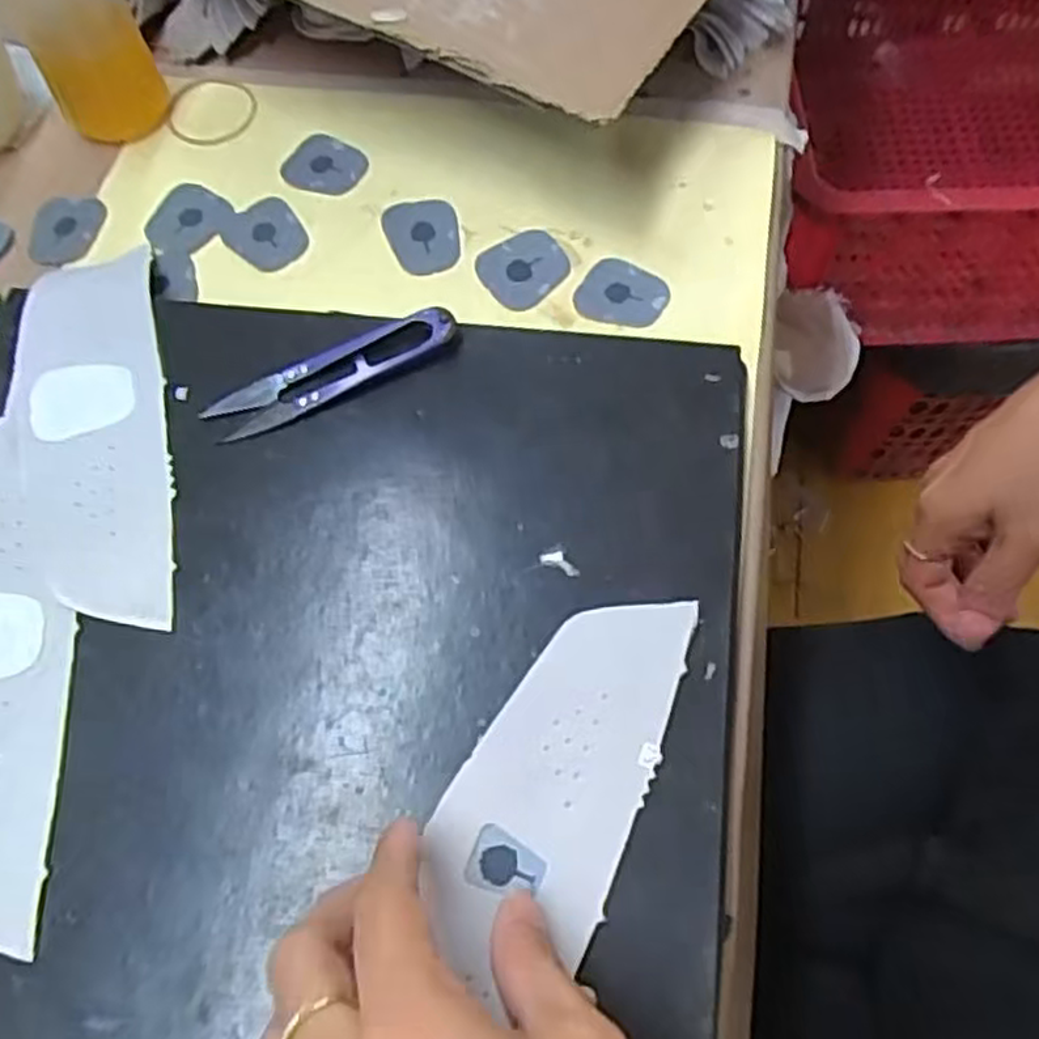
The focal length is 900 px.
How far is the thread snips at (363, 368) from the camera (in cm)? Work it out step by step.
Opposite edges: (205, 419), (442, 308)
Physical span ≈ 10.2 cm
Span in pixels = √((442 − 205)² + (419 − 308)²) = 262 px
Depth = focal length × physical span ÷ span in pixels = 900 × 10.2 ÷ 262 = 35.0 cm
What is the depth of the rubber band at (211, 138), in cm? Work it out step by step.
Opposite edges: (167, 111), (257, 111)
Physical span ≈ 4.5 cm
Span in pixels = 257 − 167 = 90 px
Depth = focal length × physical span ÷ span in pixels = 900 × 4.5 ÷ 90 = 45.0 cm
